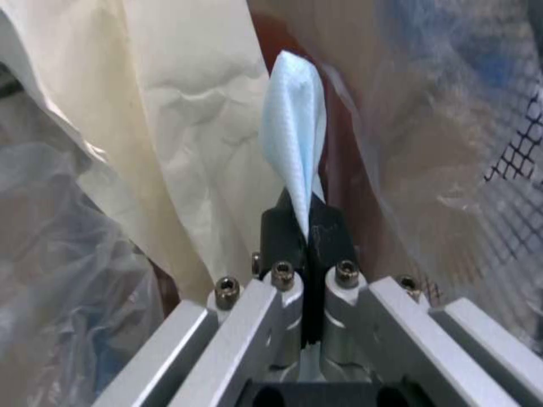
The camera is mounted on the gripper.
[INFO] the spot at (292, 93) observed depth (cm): 10.7
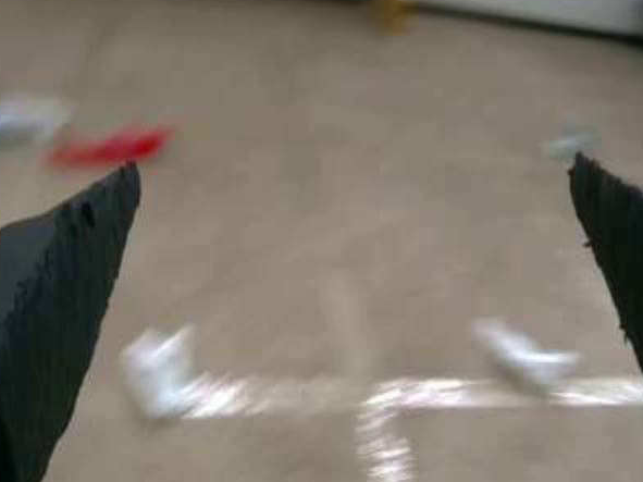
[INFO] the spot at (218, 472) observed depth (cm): 61.0
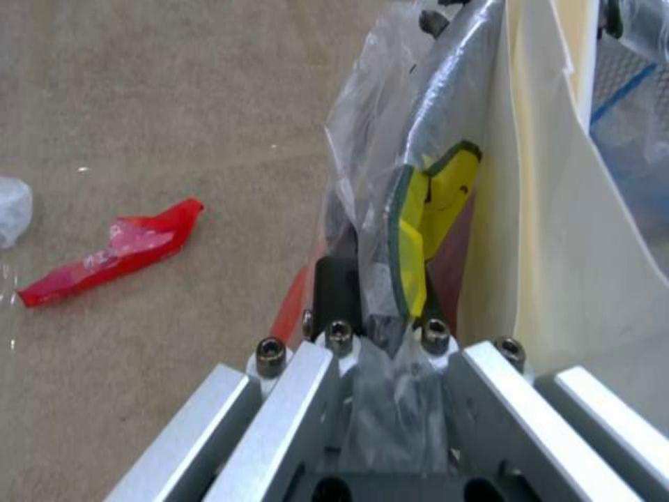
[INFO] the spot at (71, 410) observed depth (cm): 39.5
